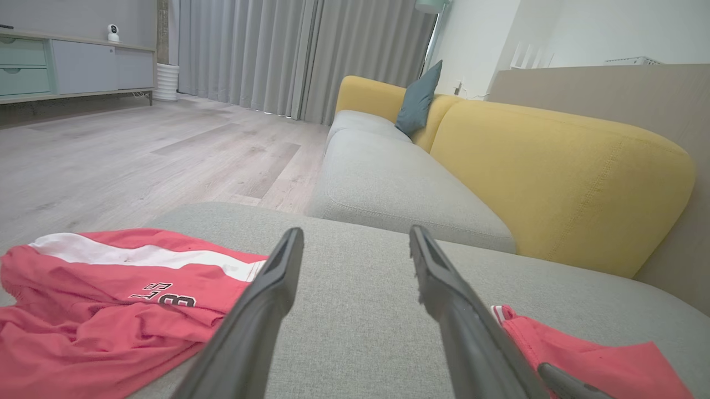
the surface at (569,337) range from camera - 0.287 metres
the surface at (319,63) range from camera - 3.378 metres
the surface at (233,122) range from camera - 2.604 metres
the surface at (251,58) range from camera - 3.316 metres
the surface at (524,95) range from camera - 1.383 metres
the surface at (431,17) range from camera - 3.208 metres
